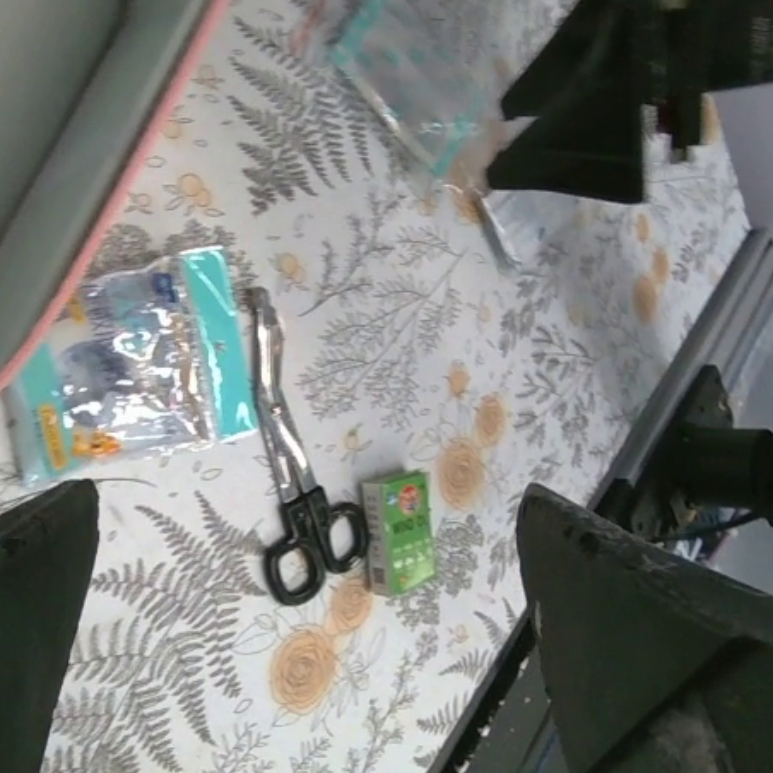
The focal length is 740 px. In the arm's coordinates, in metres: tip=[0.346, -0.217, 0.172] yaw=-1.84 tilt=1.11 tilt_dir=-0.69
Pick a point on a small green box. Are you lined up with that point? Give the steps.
Small green box: pixel (395, 496)
Where the gripper would land if it went straight down: (37, 484)
Error right in the image ~ 0.176 m
Error up in the image ~ -0.009 m
Image right, in the arm's axes = (cos(yaw), sin(yaw)) = (cos(-1.84), sin(-1.84)) = (-0.266, -0.964)
Image up, in the arm's axes = (-sin(yaw), cos(yaw)) = (0.964, -0.266)
Move = error right * image right + error up * image up = 0.176 * (-0.266, -0.964) + (-0.009) * (0.964, -0.266) = (-0.055, -0.167) m
New position = tip + move = (0.346, -0.217) + (-0.055, -0.167) = (0.291, -0.384) m
Length of the move = sqrt((-0.055)**2 + (-0.167)**2) = 0.176 m
Lined up (within 0.02 m)? 0.176 >= 0.02, so no
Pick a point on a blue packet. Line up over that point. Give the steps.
Blue packet: pixel (134, 382)
Where the gripper would land if it went straight down: (37, 484)
Error right in the image ~ 0.030 m
Error up in the image ~ 0.038 m
Image right, in the arm's axes = (cos(yaw), sin(yaw)) = (cos(-1.84), sin(-1.84)) = (-0.266, -0.964)
Image up, in the arm's axes = (-sin(yaw), cos(yaw)) = (0.964, -0.266)
Move = error right * image right + error up * image up = 0.030 * (-0.266, -0.964) + 0.038 * (0.964, -0.266) = (0.029, -0.039) m
New position = tip + move = (0.346, -0.217) + (0.029, -0.039) = (0.375, -0.256) m
Length of the move = sqrt(0.029**2 + (-0.039)**2) = 0.049 m
Lined up before moving (within 0.02 m)? 0.049 >= 0.02, so no
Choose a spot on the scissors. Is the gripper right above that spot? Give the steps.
Scissors: pixel (310, 519)
Where the gripper would land if it went straight down: (37, 484)
Error right in the image ~ 0.130 m
Error up in the image ~ -0.018 m
Image right, in the arm's axes = (cos(yaw), sin(yaw)) = (cos(-1.84), sin(-1.84)) = (-0.266, -0.964)
Image up, in the arm's axes = (-sin(yaw), cos(yaw)) = (0.964, -0.266)
Move = error right * image right + error up * image up = 0.130 * (-0.266, -0.964) + (-0.018) * (0.964, -0.266) = (-0.052, -0.121) m
New position = tip + move = (0.346, -0.217) + (-0.052, -0.121) = (0.294, -0.338) m
Length of the move = sqrt((-0.052)**2 + (-0.121)**2) = 0.132 m
Lined up (within 0.02 m)? 0.132 >= 0.02, so no
